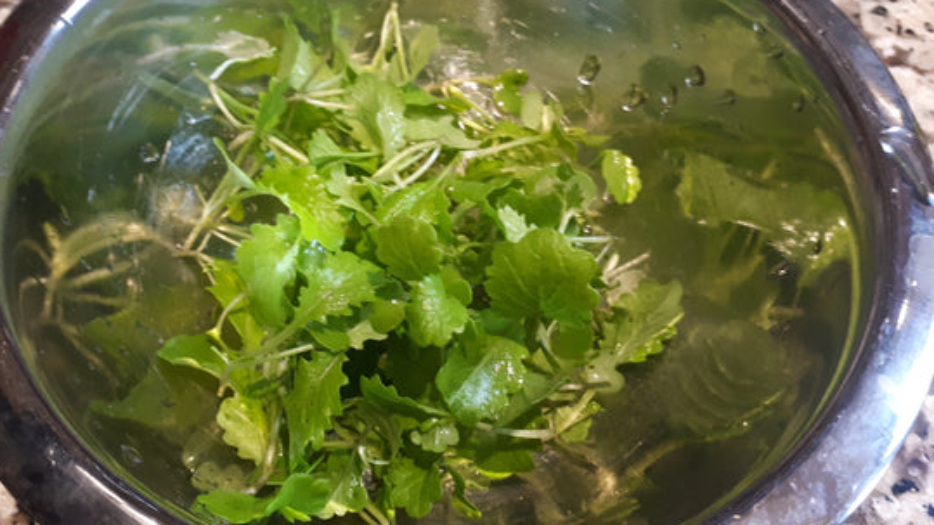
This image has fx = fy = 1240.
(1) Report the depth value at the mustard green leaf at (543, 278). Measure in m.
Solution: 0.322 m
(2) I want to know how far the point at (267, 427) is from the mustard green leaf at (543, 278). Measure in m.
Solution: 0.086 m
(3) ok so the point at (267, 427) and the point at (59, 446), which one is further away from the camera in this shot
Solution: the point at (267, 427)
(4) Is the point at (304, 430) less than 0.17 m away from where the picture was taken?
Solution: no
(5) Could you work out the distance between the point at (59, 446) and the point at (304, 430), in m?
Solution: 0.063 m
